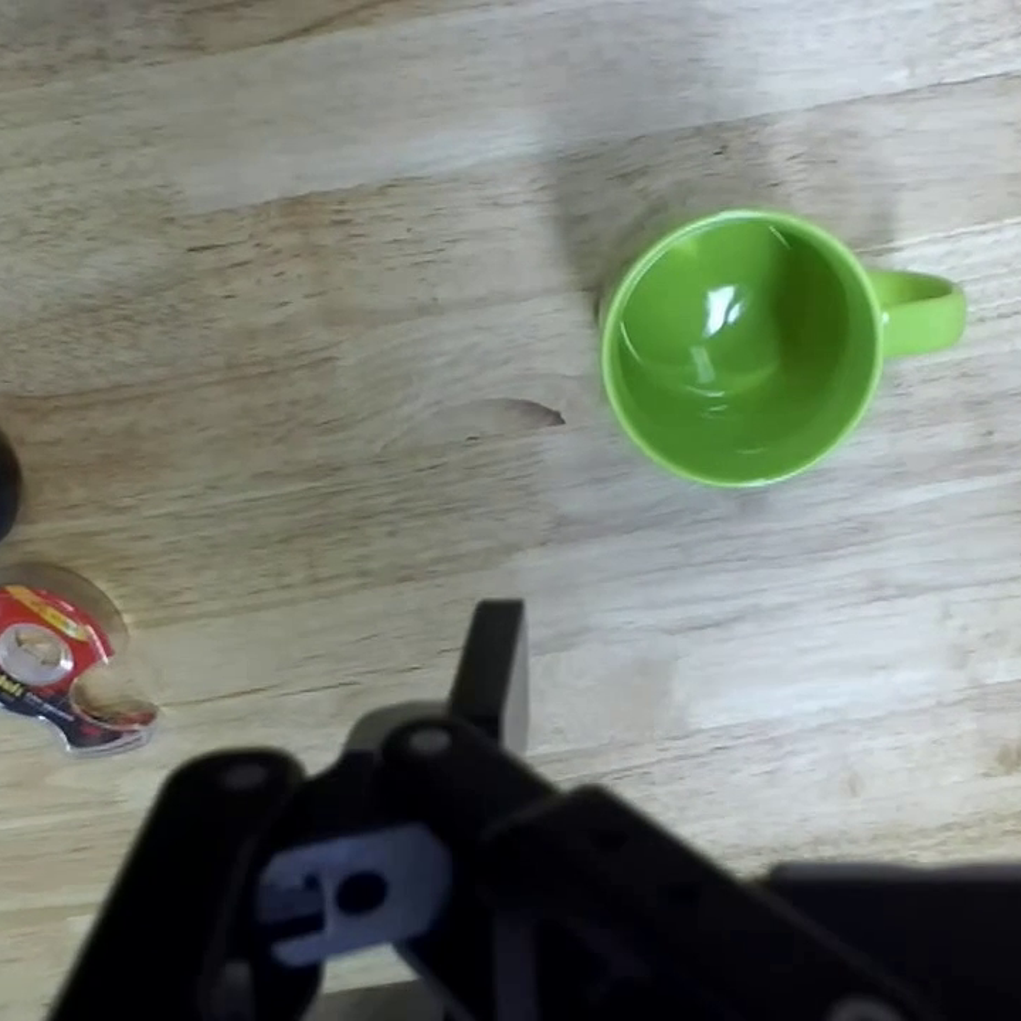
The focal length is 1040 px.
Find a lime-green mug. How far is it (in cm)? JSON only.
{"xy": [753, 324], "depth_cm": 39.7}
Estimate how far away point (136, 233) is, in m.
0.385
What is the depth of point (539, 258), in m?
0.392
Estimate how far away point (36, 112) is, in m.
0.369
